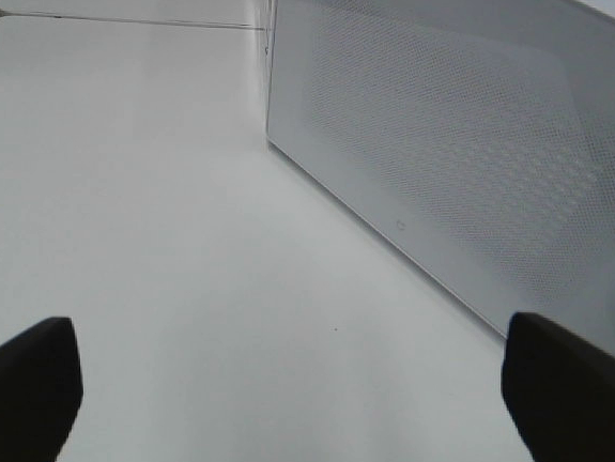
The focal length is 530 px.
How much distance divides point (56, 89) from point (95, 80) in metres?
0.04

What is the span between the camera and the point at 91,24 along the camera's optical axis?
0.66 m

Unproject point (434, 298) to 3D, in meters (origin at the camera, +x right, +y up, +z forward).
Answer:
(0.104, -0.055, 0.436)

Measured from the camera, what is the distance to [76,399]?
0.12 m

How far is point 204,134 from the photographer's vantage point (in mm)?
545

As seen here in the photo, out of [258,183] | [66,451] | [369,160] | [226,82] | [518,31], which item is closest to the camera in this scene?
[518,31]

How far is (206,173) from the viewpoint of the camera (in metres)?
0.51

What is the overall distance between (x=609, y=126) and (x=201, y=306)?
0.967 ft

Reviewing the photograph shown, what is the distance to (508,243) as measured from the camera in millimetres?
363

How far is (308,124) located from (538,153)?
0.22 metres

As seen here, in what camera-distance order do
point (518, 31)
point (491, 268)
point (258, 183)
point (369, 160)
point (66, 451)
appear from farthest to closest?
point (258, 183) → point (369, 160) → point (491, 268) → point (66, 451) → point (518, 31)

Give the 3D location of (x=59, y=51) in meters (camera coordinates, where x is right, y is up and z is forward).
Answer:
(-0.295, 0.213, 0.620)

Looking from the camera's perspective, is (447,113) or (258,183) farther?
(258,183)

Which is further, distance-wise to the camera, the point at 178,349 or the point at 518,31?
the point at 178,349

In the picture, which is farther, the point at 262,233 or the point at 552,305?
the point at 262,233

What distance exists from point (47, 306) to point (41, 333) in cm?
33.0

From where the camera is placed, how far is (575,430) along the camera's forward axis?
3.87 inches

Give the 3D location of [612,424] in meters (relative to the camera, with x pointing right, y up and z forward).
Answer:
(0.049, -0.031, 0.088)

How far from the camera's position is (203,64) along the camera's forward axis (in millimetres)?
626

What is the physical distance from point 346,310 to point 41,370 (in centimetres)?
33.1

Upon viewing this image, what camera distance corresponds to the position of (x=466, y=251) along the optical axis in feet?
1.30

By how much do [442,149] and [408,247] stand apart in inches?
4.24

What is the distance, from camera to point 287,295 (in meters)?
0.42
